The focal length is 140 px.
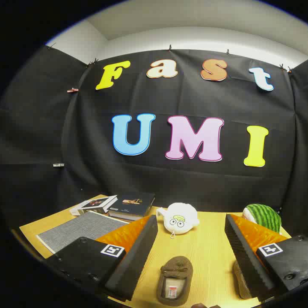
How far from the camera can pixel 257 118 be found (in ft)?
2.453

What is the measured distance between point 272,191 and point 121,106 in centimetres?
137.2

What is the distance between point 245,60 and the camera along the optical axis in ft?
2.405

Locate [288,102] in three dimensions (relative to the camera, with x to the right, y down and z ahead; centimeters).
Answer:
(100.0, -51.2, 64.4)

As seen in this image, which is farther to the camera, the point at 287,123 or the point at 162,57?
the point at 162,57

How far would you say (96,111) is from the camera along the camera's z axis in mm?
1078

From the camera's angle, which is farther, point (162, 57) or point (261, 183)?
point (162, 57)

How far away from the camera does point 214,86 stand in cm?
82.0

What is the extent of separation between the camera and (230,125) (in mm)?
804

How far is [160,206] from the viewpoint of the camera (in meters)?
0.949

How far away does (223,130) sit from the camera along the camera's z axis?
819mm

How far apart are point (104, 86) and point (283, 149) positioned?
1.557 metres

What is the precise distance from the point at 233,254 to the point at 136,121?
103.2 cm

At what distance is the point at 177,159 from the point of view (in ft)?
2.983

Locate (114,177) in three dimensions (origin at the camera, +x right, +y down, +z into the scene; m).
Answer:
(-0.314, 0.195, 1.037)

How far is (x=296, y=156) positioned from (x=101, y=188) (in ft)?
5.234

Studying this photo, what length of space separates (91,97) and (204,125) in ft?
3.337

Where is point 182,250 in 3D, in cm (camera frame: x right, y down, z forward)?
(7.6, 42.0, 40.4)

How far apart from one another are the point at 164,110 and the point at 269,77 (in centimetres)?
93.9

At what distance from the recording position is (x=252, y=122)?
759mm

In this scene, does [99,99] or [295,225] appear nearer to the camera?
[295,225]
